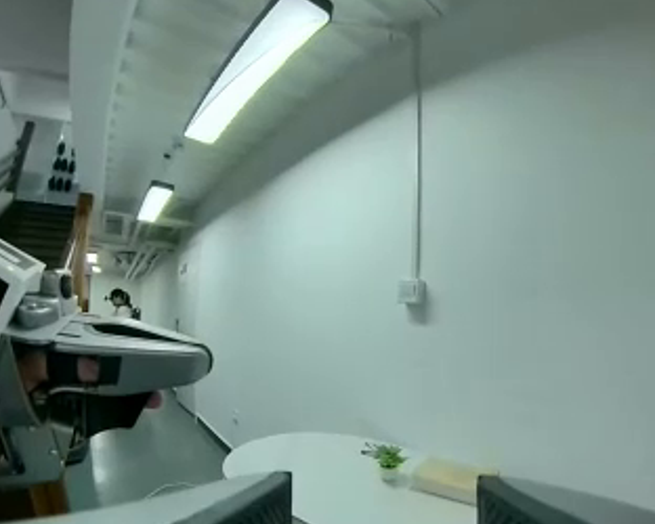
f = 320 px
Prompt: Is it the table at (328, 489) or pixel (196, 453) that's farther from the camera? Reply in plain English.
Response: Of the table at (328, 489) and pixel (196, 453), the one sitting further away is pixel (196, 453).

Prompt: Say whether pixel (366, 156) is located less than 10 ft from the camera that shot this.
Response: Yes.

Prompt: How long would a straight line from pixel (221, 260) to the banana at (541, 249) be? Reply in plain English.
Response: I don't see the banana anywhere in the frame.

